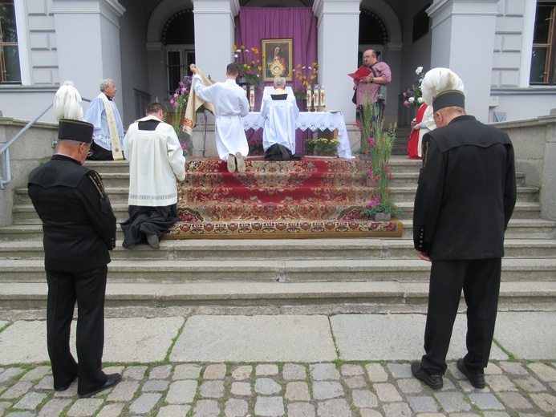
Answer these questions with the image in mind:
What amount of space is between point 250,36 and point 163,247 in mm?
6649

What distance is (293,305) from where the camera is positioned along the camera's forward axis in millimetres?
4059

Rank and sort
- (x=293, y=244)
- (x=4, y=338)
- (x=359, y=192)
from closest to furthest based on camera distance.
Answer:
(x=4, y=338) < (x=293, y=244) < (x=359, y=192)

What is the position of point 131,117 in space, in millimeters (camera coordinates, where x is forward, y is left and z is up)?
(10523, 3878, 2419)

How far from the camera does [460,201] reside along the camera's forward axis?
102 inches

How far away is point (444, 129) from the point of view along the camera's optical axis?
2600mm

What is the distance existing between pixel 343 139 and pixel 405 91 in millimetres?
5728

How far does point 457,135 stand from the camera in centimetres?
254

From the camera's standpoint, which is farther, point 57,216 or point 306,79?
point 306,79

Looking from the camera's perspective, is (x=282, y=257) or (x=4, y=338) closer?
(x=4, y=338)

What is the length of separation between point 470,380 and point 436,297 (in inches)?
26.8

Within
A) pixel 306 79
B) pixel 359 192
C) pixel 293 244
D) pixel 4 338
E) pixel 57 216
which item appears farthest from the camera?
pixel 306 79

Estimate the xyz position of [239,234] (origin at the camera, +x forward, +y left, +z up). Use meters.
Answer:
(4.96, 0.48, -0.33)

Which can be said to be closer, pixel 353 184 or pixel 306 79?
pixel 353 184

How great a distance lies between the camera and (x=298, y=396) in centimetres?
268

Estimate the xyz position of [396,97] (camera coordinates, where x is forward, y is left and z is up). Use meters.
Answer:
(12.20, -3.66, 3.42)

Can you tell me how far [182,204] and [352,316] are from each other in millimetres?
2798

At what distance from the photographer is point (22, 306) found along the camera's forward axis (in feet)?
13.4

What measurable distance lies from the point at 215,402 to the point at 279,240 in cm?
247

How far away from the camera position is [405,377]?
288 centimetres

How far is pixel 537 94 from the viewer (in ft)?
29.5

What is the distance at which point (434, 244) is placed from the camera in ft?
8.82

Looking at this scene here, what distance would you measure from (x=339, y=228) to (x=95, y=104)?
5.07 metres
